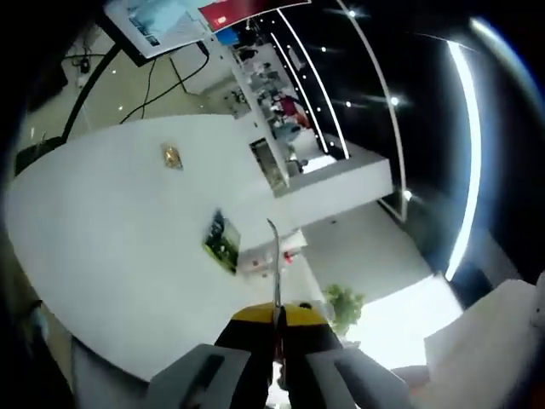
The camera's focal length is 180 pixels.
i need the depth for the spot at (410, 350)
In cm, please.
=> 142.7 centimetres
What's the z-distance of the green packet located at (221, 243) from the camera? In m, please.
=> 0.419 metres
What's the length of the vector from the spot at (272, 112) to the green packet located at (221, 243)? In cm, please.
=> 446.0 centimetres
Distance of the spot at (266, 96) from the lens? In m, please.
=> 4.241 metres
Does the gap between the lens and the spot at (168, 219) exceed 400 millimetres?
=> No
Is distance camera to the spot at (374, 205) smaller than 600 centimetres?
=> Yes
